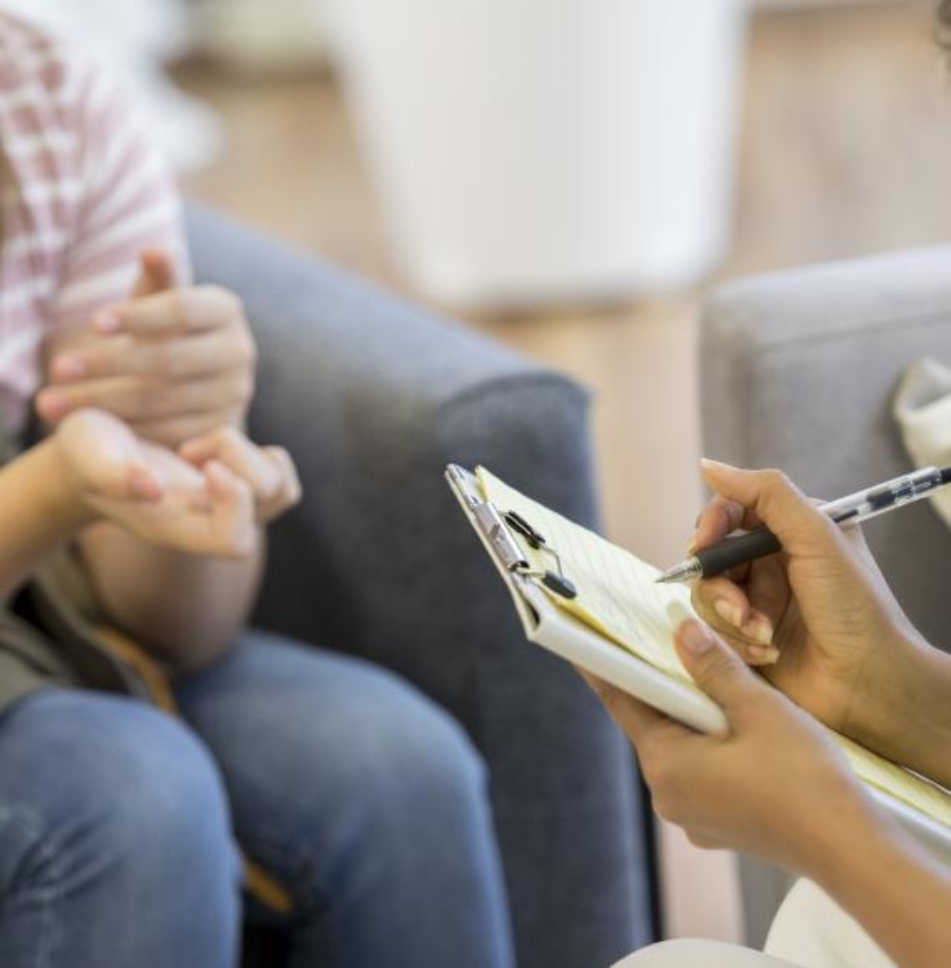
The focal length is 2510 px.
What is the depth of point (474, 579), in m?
1.582
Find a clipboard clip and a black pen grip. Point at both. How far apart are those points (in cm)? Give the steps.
Clipboard clip: at (516, 554), depth ~ 107.5 cm
Black pen grip: at (738, 551), depth ~ 115.2 cm
Offset in the image plane ~ 10.3 cm
Depth offset = 115.2 - 107.5 = 7.7 cm
Distance = sqrt(offset in the image plane**2 + depth offset**2) = sqrt(10.3**2 + 7.7**2) = 12.9 cm
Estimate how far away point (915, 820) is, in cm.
108.4
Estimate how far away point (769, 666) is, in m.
1.179
